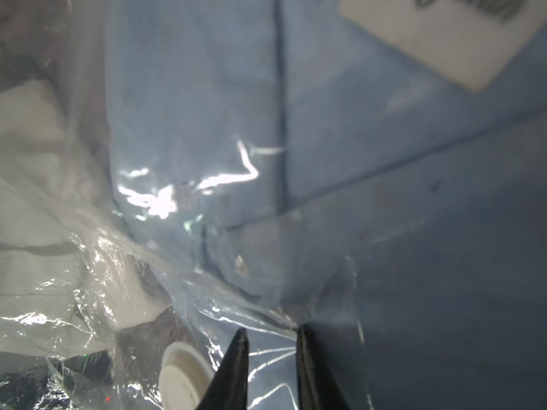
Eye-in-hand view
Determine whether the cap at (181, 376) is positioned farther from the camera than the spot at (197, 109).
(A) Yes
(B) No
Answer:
A
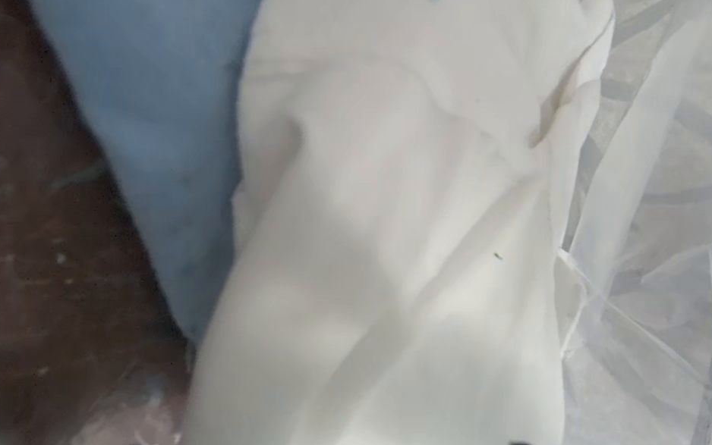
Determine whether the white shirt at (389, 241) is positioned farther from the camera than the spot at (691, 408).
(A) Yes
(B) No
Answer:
B
